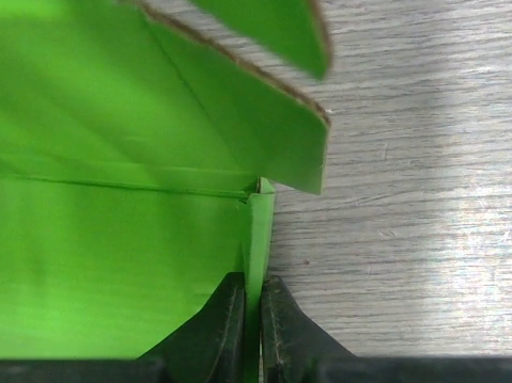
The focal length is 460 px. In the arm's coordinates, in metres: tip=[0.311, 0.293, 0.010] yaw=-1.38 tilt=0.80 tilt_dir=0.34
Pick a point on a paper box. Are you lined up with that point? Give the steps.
Paper box: at (81, 139)
Spot straight below the gripper: (252, 284)
Offset right in the image ≈ -0.039 m
Offset up in the image ≈ 0.044 m
Image right, in the arm's axes = (cos(yaw), sin(yaw)) = (cos(-1.38), sin(-1.38)) = (0.190, -0.982)
Image up, in the arm's axes = (-sin(yaw), cos(yaw)) = (0.982, 0.190)
Move = offset right · image right + offset up · image up = -0.039 · (0.190, -0.982) + 0.044 · (0.982, 0.190) = (0.036, 0.047) m
Goal = tip + move = (0.311, 0.293) + (0.036, 0.047) = (0.347, 0.340) m
Distance to move = √(0.036² + 0.047²) = 0.059 m
Lined up (within 0.02 m)? 0.059 ≥ 0.02, so no
